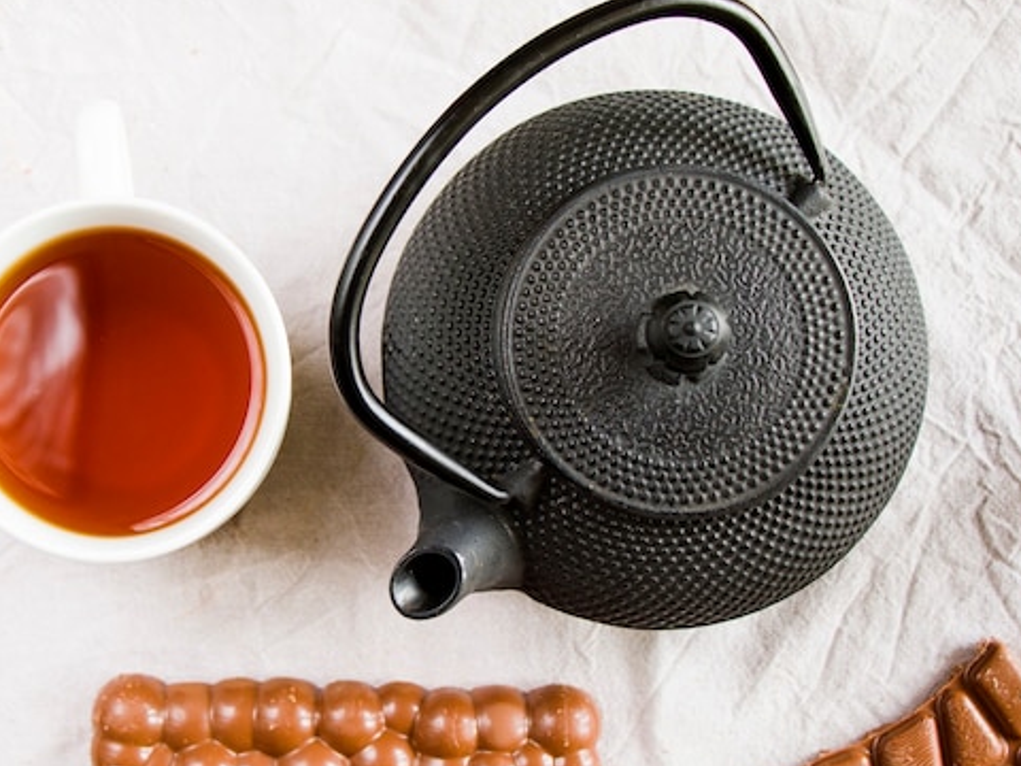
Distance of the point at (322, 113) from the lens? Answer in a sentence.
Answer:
The camera is separated from the point at (322, 113) by 580 mm.
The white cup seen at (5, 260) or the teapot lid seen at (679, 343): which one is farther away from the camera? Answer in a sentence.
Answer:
When the white cup seen at (5, 260) and the teapot lid seen at (679, 343) are compared by camera distance, the farther is the white cup.
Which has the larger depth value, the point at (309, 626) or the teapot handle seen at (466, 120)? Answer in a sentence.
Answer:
Of the pair the point at (309, 626) and the teapot handle seen at (466, 120), the one farther out is the point at (309, 626).
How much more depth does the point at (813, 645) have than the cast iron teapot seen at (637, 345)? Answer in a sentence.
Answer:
Relative to the cast iron teapot seen at (637, 345), the point at (813, 645) is further back by 116 mm.
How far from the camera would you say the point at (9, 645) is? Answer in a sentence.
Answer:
From the lens, the point at (9, 645) is about 576 mm away.
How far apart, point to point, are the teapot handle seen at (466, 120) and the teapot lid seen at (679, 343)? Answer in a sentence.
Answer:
A string stretched from the teapot handle seen at (466, 120) to the teapot lid seen at (679, 343) would measure 64 mm.
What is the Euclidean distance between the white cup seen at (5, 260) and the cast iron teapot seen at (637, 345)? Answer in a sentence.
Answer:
From the white cup seen at (5, 260) to the cast iron teapot seen at (637, 345) it is 159 mm.
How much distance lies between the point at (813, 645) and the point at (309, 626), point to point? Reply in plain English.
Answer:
Straight-line distance, the point at (813, 645) to the point at (309, 626): 136 mm.
